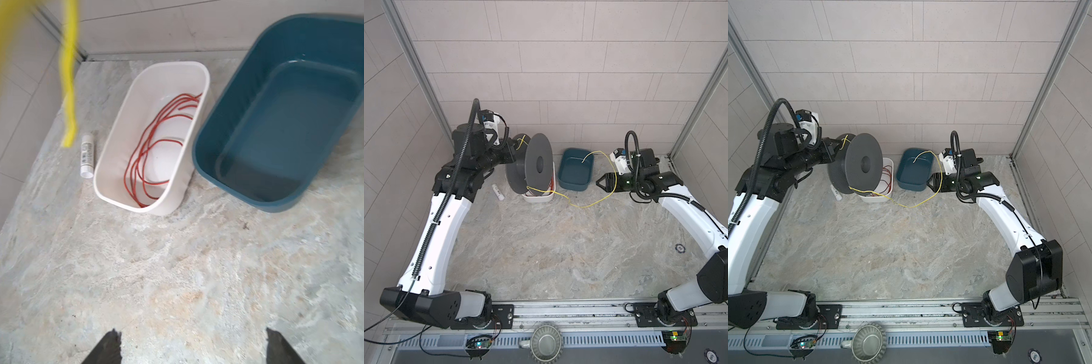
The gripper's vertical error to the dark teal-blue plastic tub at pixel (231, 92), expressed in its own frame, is 7.5 cm up.
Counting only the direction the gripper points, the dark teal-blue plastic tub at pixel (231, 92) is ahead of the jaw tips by 31.8 cm.
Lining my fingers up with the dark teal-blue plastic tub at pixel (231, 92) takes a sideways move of 6.2 cm right.
